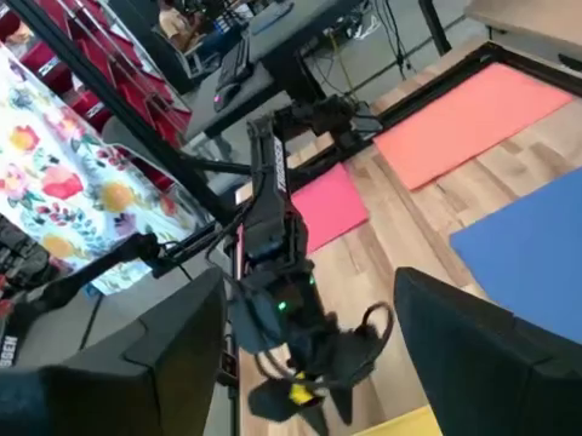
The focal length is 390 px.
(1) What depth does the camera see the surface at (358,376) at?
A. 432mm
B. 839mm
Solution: A
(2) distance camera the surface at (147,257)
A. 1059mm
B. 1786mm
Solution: A
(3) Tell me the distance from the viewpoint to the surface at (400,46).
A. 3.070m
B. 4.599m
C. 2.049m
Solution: A
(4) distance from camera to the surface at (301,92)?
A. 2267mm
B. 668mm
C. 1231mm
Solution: C
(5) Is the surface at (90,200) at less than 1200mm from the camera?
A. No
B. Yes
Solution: A
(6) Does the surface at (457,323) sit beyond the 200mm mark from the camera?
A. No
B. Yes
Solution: A
